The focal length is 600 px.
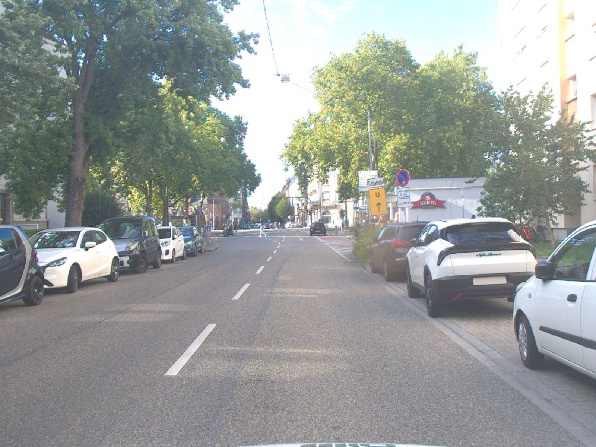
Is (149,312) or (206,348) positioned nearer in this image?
(206,348)

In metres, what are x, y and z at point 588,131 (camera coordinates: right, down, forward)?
(12.26, -3.71, 24.99)

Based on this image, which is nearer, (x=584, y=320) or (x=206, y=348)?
(x=584, y=320)

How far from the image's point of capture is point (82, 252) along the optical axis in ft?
48.2

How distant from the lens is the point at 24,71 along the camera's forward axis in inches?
606

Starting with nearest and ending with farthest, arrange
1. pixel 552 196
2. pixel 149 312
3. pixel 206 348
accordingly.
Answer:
pixel 206 348 < pixel 149 312 < pixel 552 196

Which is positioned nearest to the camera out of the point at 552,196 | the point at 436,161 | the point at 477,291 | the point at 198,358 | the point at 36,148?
the point at 198,358

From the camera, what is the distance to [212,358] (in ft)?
22.5

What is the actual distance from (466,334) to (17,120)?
11.9 m

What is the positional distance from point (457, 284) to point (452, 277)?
14cm

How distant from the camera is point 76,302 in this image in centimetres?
1230

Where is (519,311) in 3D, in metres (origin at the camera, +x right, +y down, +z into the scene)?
(2.45, 0.93, 6.58)

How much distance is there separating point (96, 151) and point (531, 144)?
19045 millimetres

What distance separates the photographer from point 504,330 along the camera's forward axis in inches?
338

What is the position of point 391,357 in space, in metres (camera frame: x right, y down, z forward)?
(1.10, 1.49, 7.01)

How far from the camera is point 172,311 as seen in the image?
10705 millimetres

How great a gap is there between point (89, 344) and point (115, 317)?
2.33m

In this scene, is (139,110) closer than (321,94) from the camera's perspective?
Yes

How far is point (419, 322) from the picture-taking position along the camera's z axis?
9.42 meters

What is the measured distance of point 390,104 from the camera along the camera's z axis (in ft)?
175

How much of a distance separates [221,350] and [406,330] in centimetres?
284

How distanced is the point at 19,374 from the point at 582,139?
73.0 ft

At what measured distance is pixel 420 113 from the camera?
2302 inches
